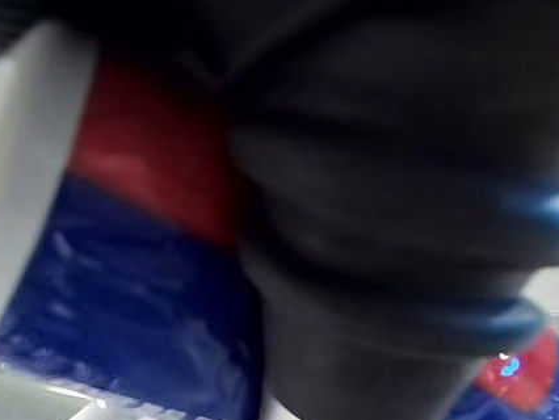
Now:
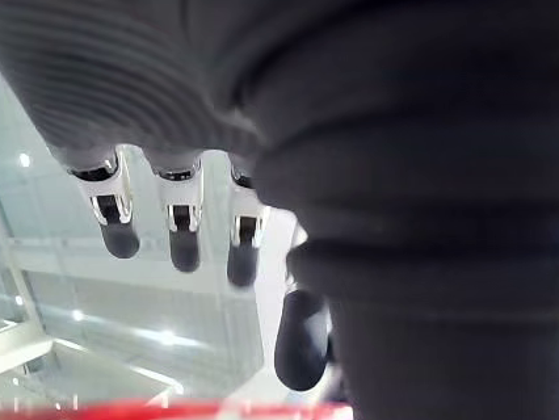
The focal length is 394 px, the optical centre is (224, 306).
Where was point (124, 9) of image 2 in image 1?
moved
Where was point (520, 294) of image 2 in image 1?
on the gripper
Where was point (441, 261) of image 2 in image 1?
on the gripper
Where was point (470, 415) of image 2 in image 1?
on the gripper
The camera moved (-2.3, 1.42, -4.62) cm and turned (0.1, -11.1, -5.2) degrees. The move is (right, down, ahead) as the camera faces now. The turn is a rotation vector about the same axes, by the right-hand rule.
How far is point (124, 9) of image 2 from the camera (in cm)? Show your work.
In image 1: it moved, so can't triangulate
Depth ≈ 5.4 cm
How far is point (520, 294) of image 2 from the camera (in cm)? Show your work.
In image 1: it moves with the camera, so can't triangulate
Depth ≈ 4.4 cm
